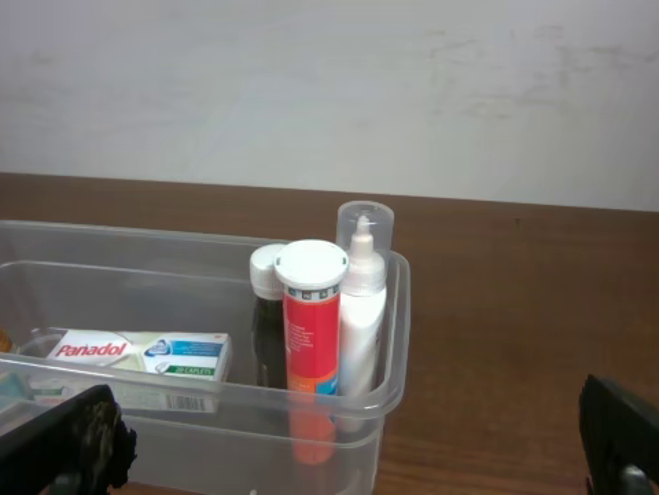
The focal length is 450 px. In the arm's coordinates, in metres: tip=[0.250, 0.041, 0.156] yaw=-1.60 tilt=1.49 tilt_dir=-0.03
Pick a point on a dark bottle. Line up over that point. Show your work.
Dark bottle: at (269, 344)
Spot straight below the gripper: below the picture
Offset right in the picture ~ -0.036 m
Offset up in the picture ~ 0.130 m
Picture right, in the arm's axes = (cos(yaw), sin(yaw)) = (cos(-1.60), sin(-1.60)) = (-0.029, -1.000)
Picture up, in the arm's axes = (-sin(yaw), cos(yaw)) = (1.000, -0.029)
Move = offset right * picture right + offset up * picture up = -0.036 * (-0.029, -1.000) + 0.130 * (1.000, -0.029) = (0.131, 0.032) m
Target = tip + move = (0.250, 0.041) + (0.131, 0.032) = (0.381, 0.073) m
Distance to move = sqrt(0.131**2 + 0.032**2) = 0.135 m
Already lined up (within 0.02 m)? 0.135 >= 0.02, so no
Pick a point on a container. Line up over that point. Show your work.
Container: at (37, 279)
Spot straight below the gripper: below the picture
Offset right in the picture ~ -0.234 m
Offset up in the picture ~ 0.226 m
Picture right, in the arm's axes = (cos(yaw), sin(yaw)) = (cos(-1.60), sin(-1.60)) = (-0.029, -1.000)
Picture up, in the arm's axes = (-sin(yaw), cos(yaw)) = (1.000, -0.029)
Move = offset right * picture right + offset up * picture up = -0.234 * (-0.029, -1.000) + 0.226 * (1.000, -0.029) = (0.233, 0.227) m
Target = tip + move = (0.250, 0.041) + (0.233, 0.227) = (0.483, 0.268) m
Distance to move = sqrt(0.233**2 + 0.227**2) = 0.325 m
Already lined up (within 0.02 m)? 0.325 >= 0.02, so no
